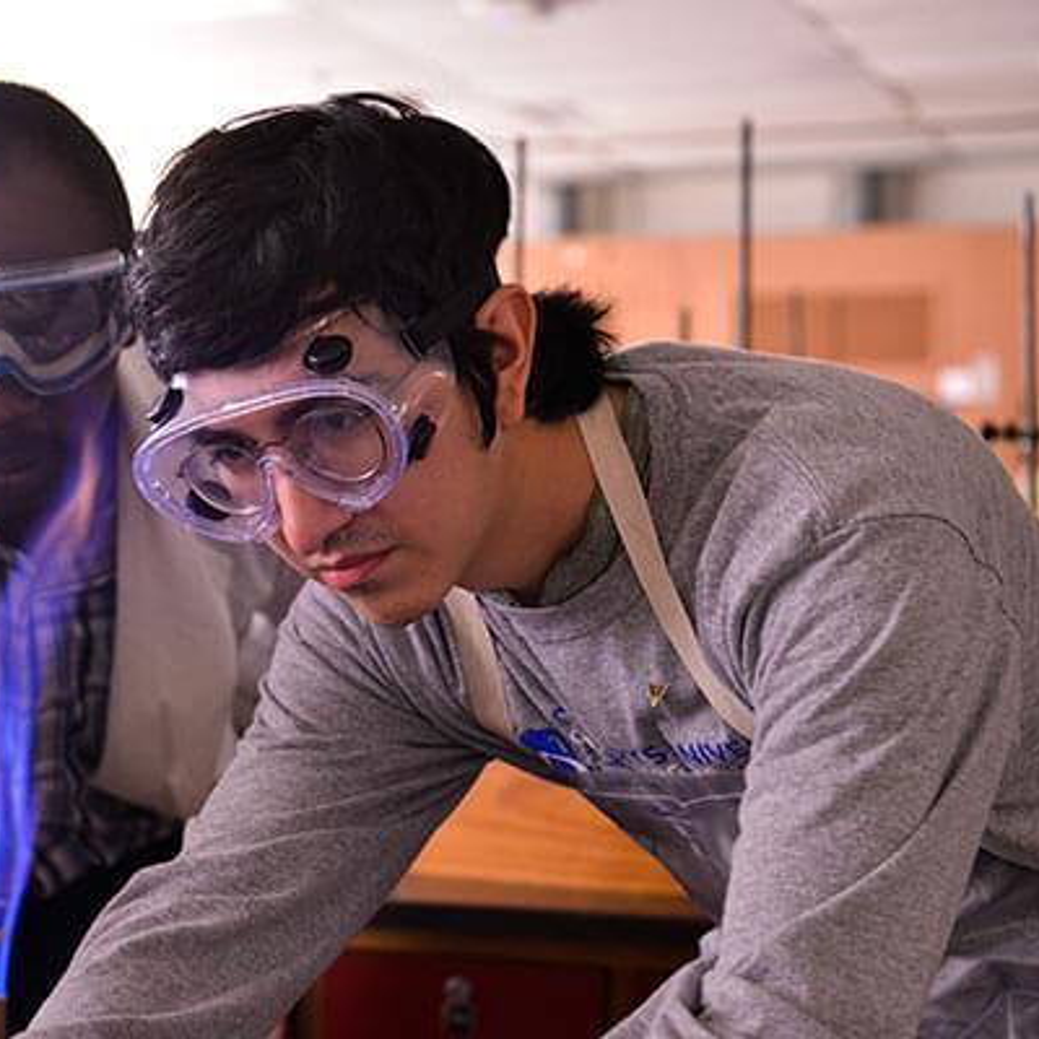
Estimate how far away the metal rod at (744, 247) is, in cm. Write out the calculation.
Edge pixels: (747, 117), (744, 348)
Real size ≈ 39.6 cm
Size in pixels = sqrt((747 - 744)^2 + (348 - 117)^2) = 231 px
Focal length ≈ 1630 px
Distance = focal length * real size / size in pixels = 1630 * 39.6 / 231 = 279.4 cm
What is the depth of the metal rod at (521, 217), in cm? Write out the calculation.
Edge pixels: (522, 135), (518, 282)
Real size ≈ 25.4 cm
Size in pixels = sqrt((522 - 518)^2 + (282 - 135)^2) = 147 px
Distance = focal length * real size / size in pixels = 1630 * 25.4 / 147 = 281.6 cm
